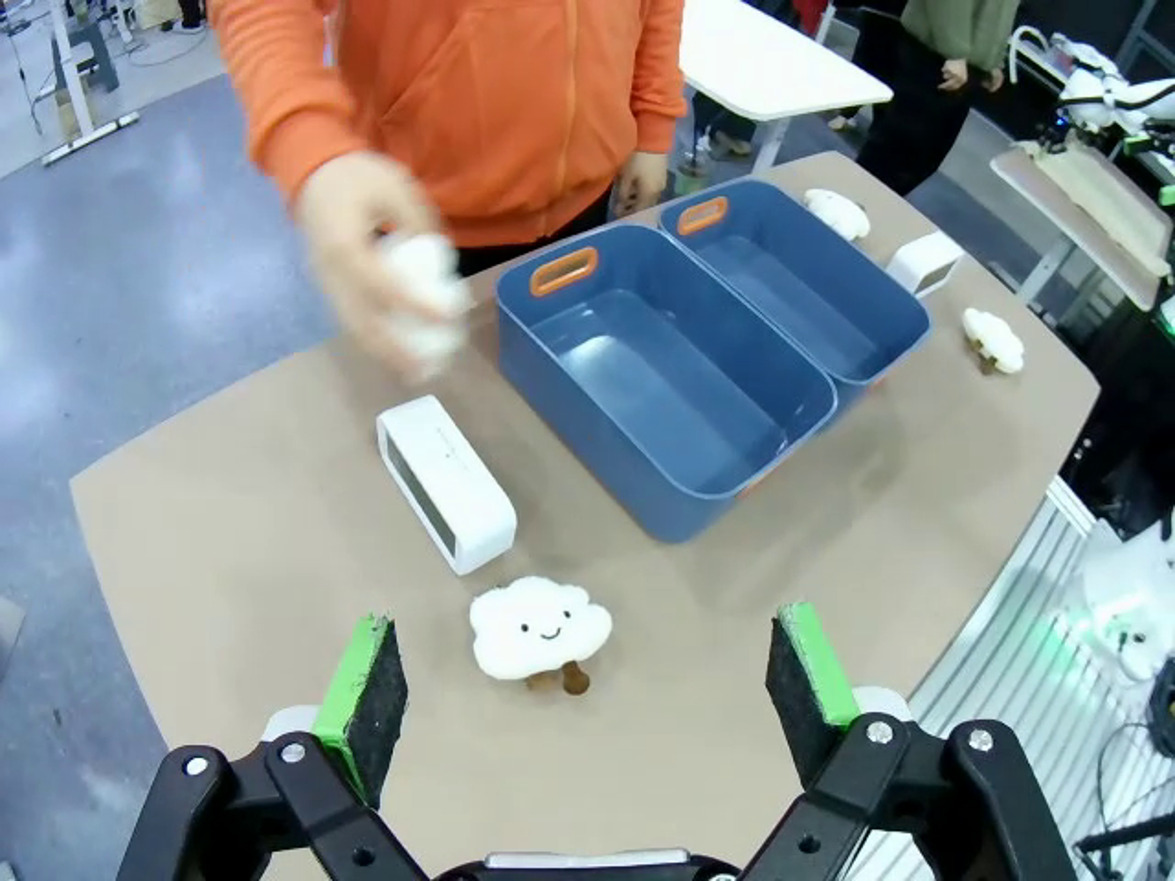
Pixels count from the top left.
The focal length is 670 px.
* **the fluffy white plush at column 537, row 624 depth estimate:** 45.1 centimeters
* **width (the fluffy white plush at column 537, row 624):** 9.5 centimeters
